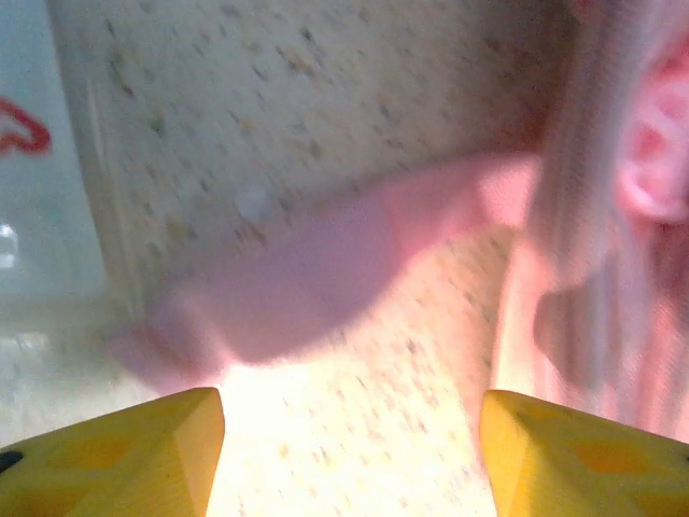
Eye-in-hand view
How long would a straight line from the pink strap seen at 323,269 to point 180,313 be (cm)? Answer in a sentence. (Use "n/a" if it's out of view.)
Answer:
The pink strap seen at 323,269 and point 180,313 are 3.8 centimetres apart.
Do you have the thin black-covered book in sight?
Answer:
no
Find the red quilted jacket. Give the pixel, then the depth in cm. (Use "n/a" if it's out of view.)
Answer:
n/a
